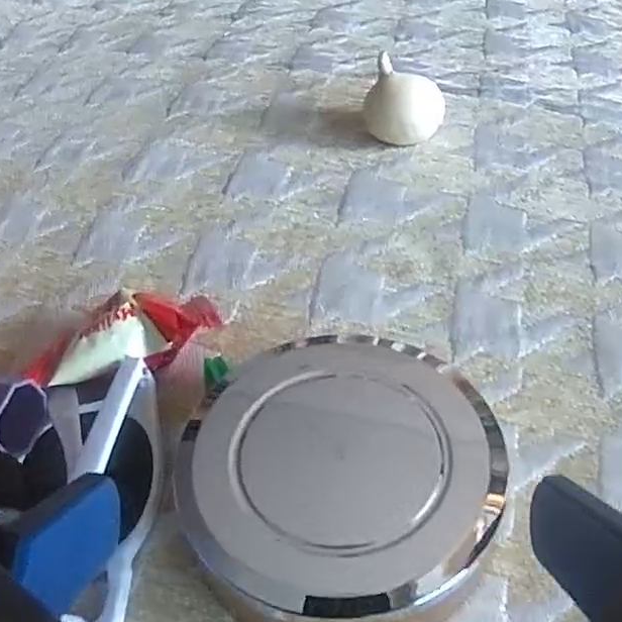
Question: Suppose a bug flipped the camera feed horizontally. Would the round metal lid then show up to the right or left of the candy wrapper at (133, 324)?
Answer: Left

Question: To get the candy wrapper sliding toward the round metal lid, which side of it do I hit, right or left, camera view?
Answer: Left

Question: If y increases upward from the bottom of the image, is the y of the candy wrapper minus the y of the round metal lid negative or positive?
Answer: Positive

